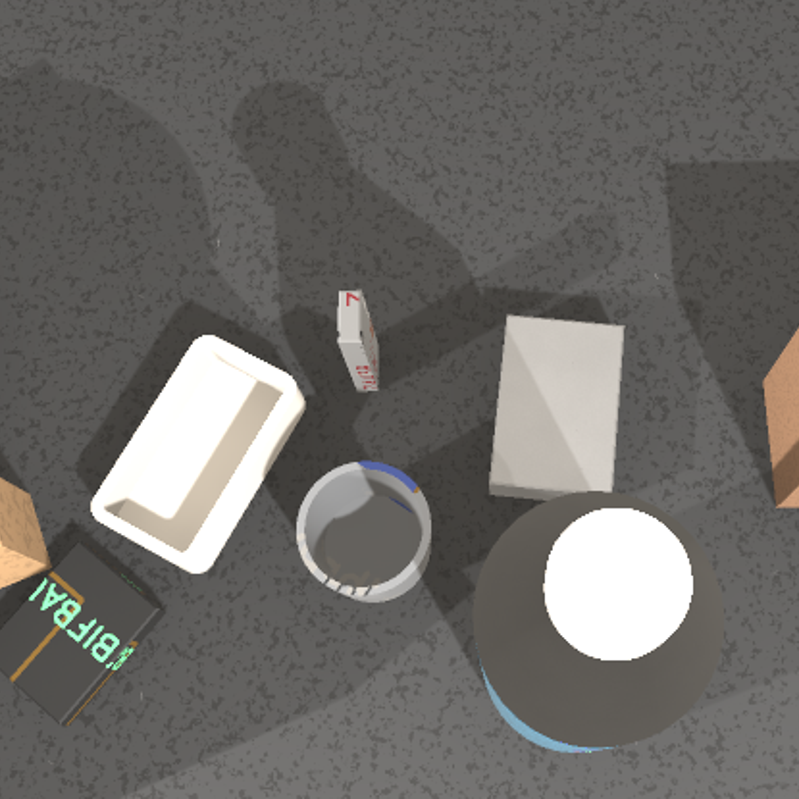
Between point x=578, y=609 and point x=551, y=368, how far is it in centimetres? 21cm
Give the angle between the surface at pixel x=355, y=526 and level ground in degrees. 0°
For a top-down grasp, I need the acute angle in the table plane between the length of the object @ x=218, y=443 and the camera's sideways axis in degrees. 61°
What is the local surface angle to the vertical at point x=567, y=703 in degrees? 25°
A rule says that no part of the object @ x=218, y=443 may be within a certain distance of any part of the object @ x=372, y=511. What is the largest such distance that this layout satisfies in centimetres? 3cm
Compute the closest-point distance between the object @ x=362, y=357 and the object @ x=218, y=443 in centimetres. 2cm
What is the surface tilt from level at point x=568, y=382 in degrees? 0°
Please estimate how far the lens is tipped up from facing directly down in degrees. 17°
